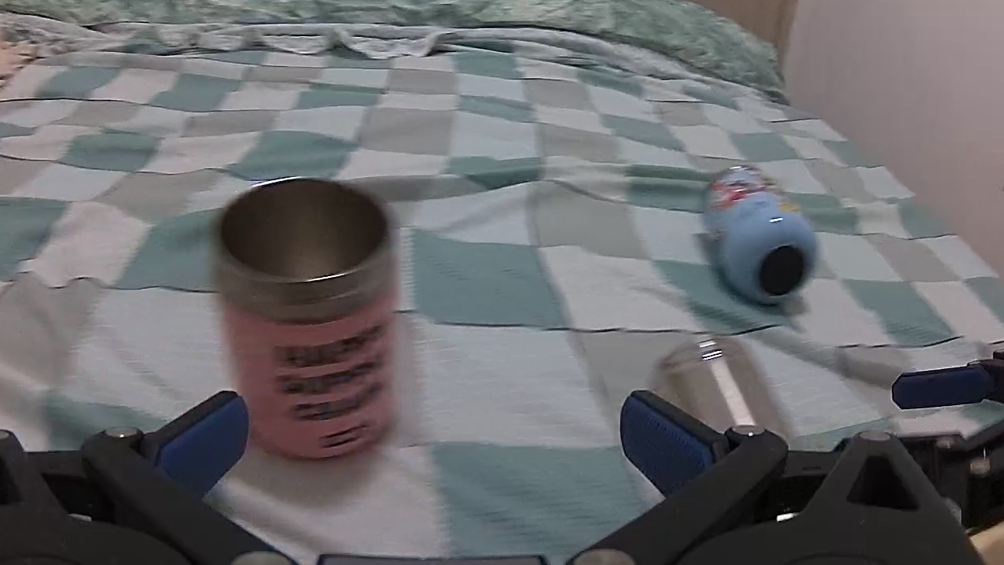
Operator: From the camera's view, which way should the steel cup at (713, 378) not be slid if it is meant to get closer to the pink cup at (311, 324) sideways: left or right?
A: left
B: right
Robot: B: right
Operator: After img = np.flipud(img), which side of the steel cup at (713, 378) is the pink cup at (311, 324) on, left or right?
A: right
B: left
Robot: B: left
